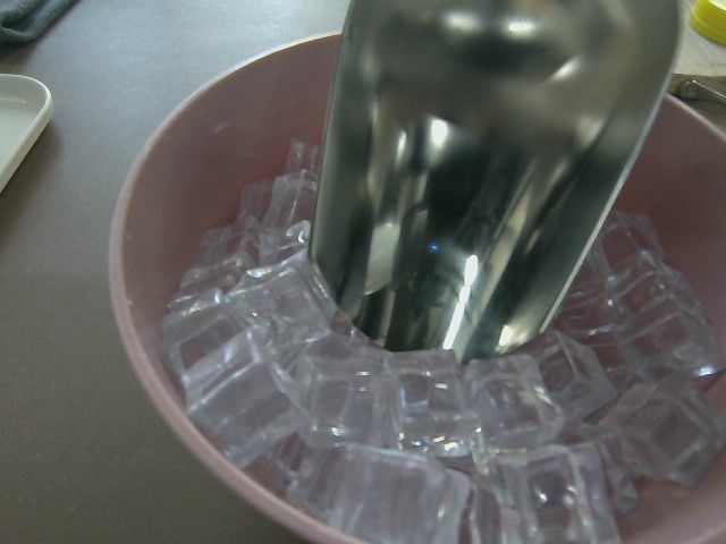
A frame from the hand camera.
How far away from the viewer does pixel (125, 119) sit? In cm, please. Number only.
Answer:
32.6
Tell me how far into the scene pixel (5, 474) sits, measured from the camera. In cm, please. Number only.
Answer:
19.4
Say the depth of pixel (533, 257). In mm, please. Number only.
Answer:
162
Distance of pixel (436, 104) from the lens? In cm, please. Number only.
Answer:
15.4
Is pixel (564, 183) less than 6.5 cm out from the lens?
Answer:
No
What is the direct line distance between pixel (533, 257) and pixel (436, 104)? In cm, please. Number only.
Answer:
5.5
